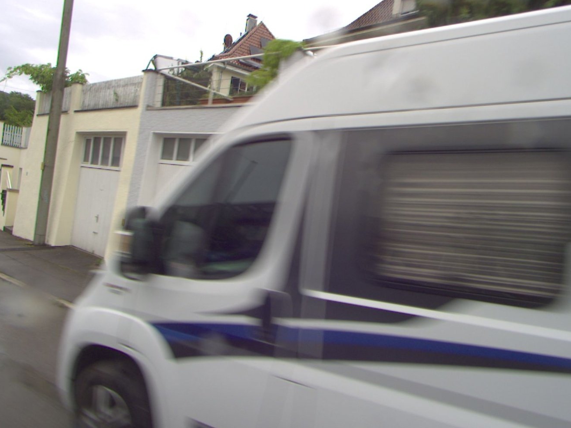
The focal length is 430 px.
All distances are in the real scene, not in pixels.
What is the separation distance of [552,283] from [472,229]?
0.29m

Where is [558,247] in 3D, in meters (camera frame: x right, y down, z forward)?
(0.93, 0.11, 1.48)

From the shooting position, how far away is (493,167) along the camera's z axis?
5.03 feet

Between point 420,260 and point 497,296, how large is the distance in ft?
1.00

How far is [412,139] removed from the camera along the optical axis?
5.50 feet

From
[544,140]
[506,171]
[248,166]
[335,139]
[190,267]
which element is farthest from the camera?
[248,166]

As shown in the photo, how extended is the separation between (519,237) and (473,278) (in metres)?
0.33

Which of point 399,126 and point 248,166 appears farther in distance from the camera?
point 248,166

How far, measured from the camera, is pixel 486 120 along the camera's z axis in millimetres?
1459

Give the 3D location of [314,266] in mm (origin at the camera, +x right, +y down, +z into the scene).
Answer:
(117, 209, 1760)

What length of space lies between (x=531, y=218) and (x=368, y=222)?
0.56 m

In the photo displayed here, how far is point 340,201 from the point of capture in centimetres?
177

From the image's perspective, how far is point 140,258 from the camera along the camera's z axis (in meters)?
2.21

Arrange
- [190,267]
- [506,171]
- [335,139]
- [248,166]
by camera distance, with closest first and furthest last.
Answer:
1. [506,171]
2. [335,139]
3. [190,267]
4. [248,166]

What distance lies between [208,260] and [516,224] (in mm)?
1434

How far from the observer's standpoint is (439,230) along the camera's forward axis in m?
1.70

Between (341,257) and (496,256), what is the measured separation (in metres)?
0.55

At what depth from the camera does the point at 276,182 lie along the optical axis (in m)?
3.01

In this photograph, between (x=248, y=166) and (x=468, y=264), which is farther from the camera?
(x=248, y=166)

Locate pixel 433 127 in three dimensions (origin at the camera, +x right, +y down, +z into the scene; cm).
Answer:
(57, -32, 168)

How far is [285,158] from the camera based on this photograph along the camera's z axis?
6.78 ft

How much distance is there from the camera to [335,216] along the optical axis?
5.80 feet
